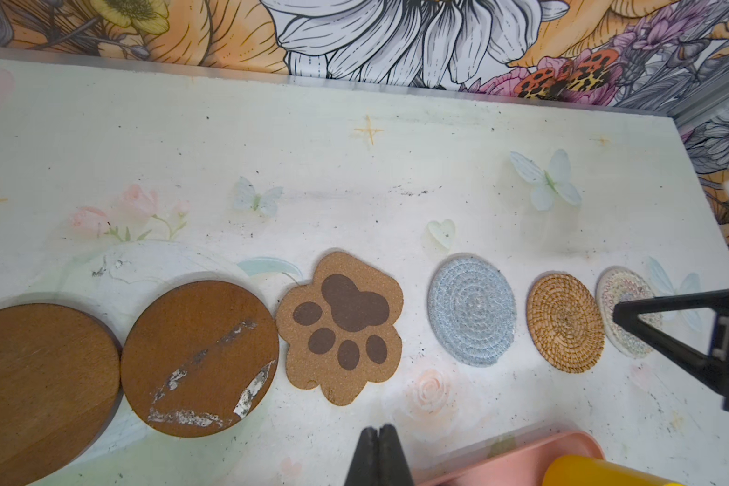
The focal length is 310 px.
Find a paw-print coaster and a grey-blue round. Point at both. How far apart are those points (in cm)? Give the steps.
Paw-print coaster: at (336, 315), depth: about 28.5 cm
Grey-blue round: at (470, 292), depth: about 33.4 cm
Difference across the image: about 13.6 cm
Depth difference = 33.4 - 28.5 = 4.9 cm
Straight-line distance = sqrt(difference across the image^2 + depth difference^2) = sqrt(13.6^2 + 4.9^2) = 14.5 cm
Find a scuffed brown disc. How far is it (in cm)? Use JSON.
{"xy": [32, 377], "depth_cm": 21.0}
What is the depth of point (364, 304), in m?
0.296
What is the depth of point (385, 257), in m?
0.322
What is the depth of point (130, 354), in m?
0.229
